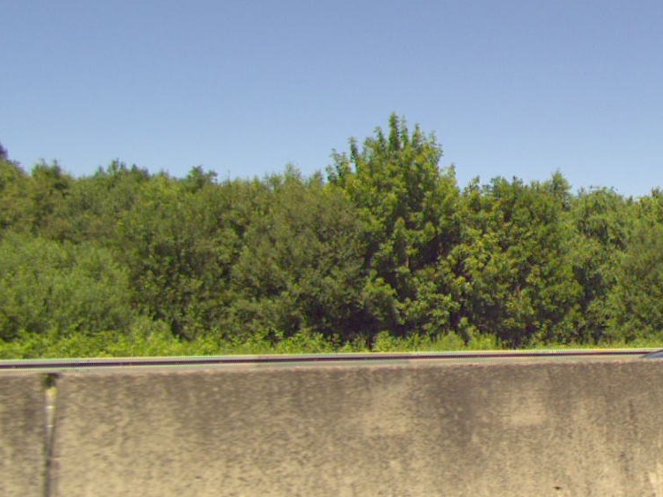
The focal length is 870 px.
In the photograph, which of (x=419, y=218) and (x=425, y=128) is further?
(x=425, y=128)

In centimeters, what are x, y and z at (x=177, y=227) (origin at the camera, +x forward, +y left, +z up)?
(3970, 633, 85)

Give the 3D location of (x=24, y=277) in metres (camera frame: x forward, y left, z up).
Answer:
(29.55, 9.16, -0.91)

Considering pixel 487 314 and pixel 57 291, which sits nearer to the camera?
pixel 57 291

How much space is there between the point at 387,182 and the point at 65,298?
17.4 metres

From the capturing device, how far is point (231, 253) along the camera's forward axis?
149ft

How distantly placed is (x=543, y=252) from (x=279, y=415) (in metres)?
39.7

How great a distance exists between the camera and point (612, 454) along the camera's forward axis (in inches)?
177

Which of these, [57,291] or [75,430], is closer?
[75,430]

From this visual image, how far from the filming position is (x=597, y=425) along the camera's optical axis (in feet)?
14.8

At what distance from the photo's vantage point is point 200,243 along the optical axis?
39.8m

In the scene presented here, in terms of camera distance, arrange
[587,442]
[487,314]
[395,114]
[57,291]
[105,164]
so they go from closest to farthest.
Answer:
[587,442]
[57,291]
[395,114]
[487,314]
[105,164]

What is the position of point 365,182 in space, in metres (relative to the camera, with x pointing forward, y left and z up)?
(42.46, -1.71, 3.06)

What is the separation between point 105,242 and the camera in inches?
1590

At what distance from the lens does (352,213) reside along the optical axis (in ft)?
134

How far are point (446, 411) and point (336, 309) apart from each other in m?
35.6

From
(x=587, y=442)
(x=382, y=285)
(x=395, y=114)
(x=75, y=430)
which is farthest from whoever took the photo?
(x=395, y=114)

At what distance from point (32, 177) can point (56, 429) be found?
67362 millimetres

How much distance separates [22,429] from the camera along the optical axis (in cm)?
370

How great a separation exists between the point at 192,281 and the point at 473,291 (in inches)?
483

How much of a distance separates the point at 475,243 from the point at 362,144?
751 cm

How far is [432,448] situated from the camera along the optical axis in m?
4.17

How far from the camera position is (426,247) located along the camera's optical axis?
42190 mm
